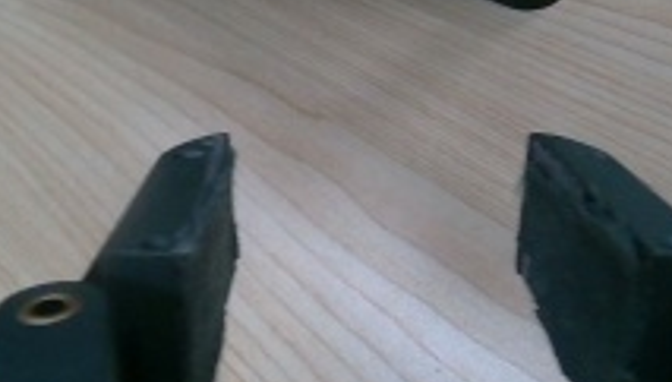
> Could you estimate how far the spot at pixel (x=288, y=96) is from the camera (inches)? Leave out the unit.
9.0
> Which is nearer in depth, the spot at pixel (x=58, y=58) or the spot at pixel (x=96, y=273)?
spot at pixel (x=96, y=273)
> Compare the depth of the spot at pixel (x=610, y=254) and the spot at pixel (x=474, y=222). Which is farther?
spot at pixel (x=474, y=222)
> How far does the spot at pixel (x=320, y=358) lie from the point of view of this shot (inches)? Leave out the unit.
7.2
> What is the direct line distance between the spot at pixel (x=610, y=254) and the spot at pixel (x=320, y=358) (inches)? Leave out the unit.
4.6
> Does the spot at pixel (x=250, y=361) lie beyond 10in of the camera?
no
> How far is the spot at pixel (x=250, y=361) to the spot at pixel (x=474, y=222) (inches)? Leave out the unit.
2.8
